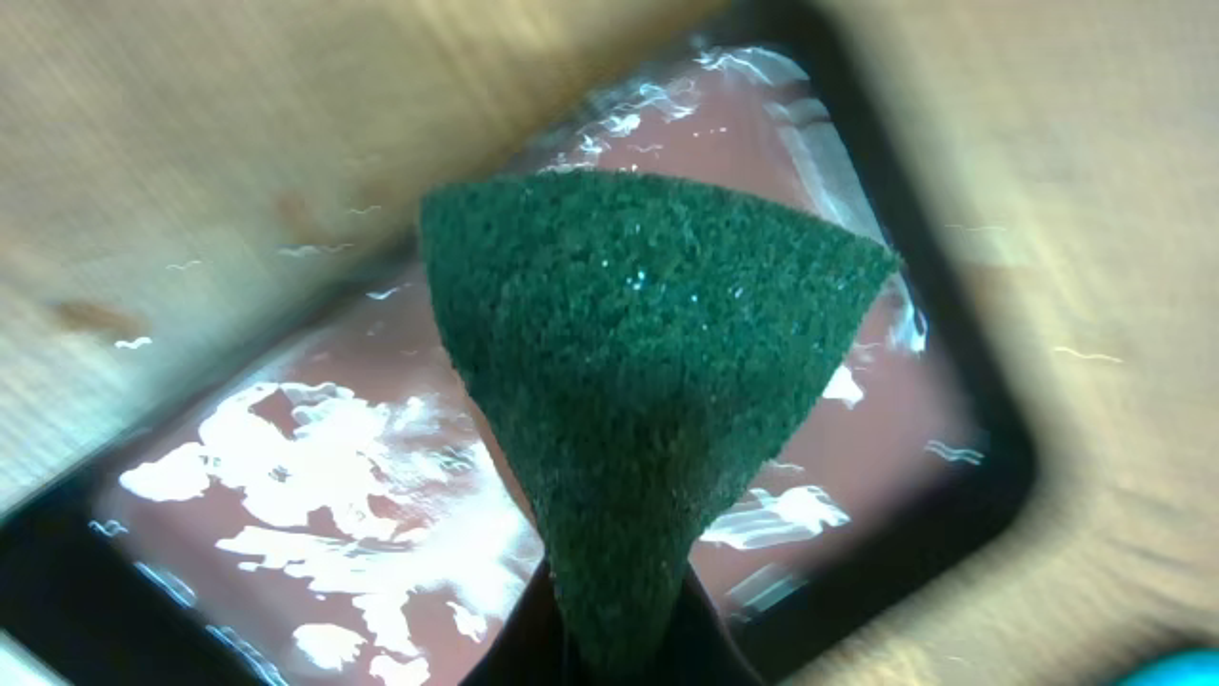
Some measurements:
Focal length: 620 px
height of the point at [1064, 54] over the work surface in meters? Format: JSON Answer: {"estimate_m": 0.000}
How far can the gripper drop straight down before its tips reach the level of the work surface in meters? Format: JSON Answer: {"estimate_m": 0.112}
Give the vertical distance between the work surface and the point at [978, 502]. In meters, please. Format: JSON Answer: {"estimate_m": 0.027}
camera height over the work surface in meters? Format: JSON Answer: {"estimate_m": 0.194}
